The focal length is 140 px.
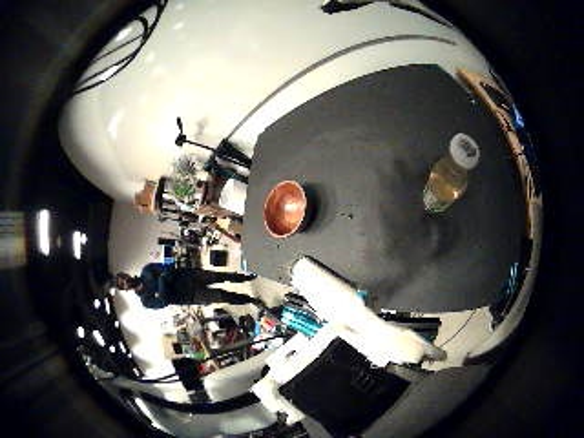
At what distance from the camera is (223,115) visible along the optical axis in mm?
746

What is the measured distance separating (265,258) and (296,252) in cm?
18.1

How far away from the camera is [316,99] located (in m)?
0.607

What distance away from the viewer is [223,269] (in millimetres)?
2899

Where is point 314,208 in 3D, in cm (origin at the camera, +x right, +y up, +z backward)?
(7.6, 2.3, -49.1)

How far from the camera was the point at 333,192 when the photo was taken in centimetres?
45.6

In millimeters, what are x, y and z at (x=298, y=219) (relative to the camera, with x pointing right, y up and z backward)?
(19, -16, -501)

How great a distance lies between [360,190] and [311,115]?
48.3cm

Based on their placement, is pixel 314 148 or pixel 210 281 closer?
pixel 314 148

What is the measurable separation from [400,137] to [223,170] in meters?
1.460

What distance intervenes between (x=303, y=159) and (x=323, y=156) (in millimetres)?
98

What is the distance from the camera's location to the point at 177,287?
1.059 m

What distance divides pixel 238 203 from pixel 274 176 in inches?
26.81

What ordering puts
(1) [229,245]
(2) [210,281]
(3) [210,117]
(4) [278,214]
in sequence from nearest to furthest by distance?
1. (4) [278,214]
2. (3) [210,117]
3. (2) [210,281]
4. (1) [229,245]

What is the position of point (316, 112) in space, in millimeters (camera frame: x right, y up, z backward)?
(115, 502, -585)

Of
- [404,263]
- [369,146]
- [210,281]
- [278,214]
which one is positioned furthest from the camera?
[210,281]

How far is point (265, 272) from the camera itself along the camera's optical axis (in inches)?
23.44

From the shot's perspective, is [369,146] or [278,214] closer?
[369,146]

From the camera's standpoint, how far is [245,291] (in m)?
2.207

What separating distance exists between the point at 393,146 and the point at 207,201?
151.1cm

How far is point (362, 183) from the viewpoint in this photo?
393 millimetres

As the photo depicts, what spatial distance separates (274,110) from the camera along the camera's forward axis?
28.63 inches

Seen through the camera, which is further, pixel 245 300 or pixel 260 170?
pixel 245 300
